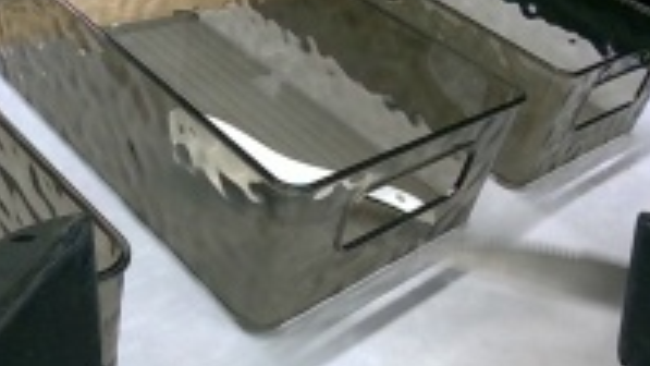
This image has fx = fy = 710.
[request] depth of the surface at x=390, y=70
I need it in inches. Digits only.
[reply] 15.2
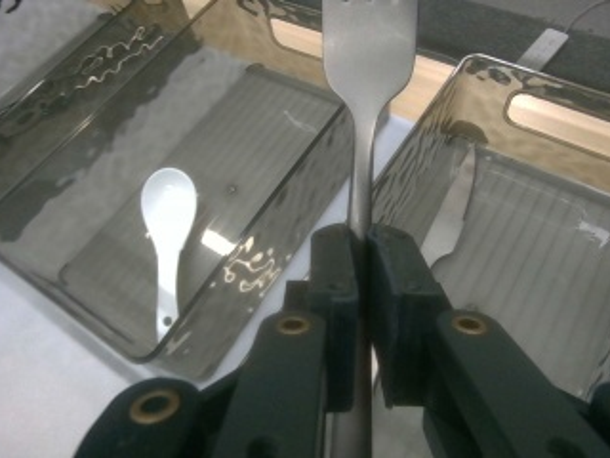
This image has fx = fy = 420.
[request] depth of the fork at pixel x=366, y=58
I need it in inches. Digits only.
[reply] 5.2
